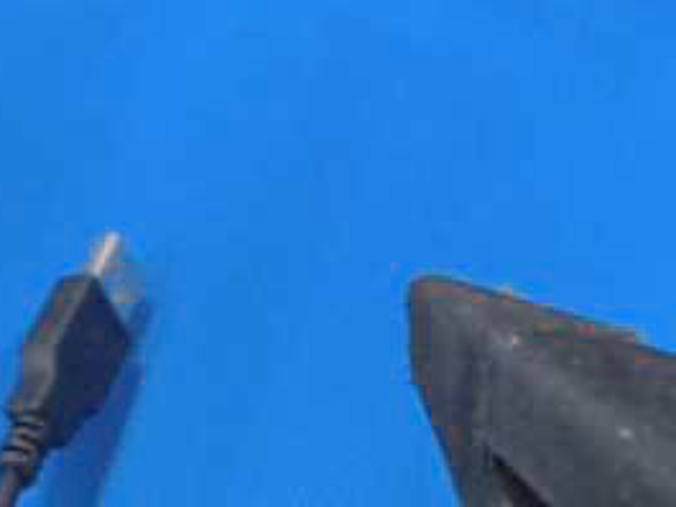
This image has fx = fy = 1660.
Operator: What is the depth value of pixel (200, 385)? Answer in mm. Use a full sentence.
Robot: The camera is separated from pixel (200, 385) by 266 millimeters.
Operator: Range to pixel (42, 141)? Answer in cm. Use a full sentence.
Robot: The depth of pixel (42, 141) is 28.9 centimeters.
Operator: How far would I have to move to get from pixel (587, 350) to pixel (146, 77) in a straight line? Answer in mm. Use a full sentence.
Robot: Pixel (146, 77) lies at a distance from pixel (587, 350) of about 194 millimeters.
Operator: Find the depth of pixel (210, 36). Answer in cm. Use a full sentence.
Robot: Relative to the camera, pixel (210, 36) sits at a depth of 31.3 centimeters.
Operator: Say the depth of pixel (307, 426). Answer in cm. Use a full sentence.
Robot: From where the picture was taken, pixel (307, 426) is about 26.5 centimeters away.
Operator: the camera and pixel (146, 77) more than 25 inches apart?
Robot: no
